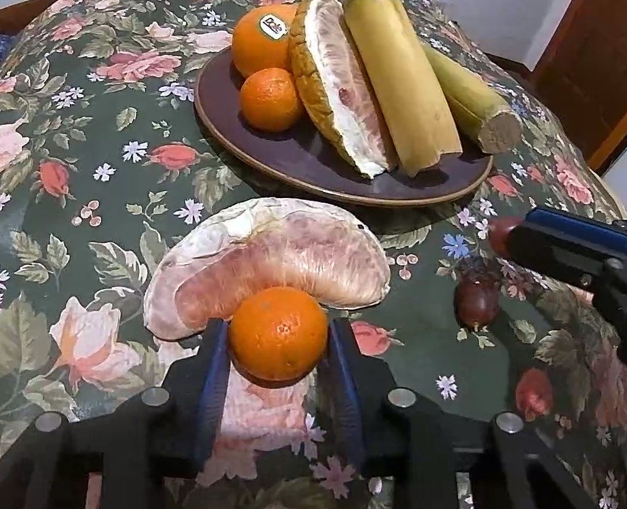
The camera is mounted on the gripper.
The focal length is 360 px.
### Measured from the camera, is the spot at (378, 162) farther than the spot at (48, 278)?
yes

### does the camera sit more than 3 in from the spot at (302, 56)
yes

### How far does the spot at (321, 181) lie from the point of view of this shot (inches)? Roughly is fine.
7

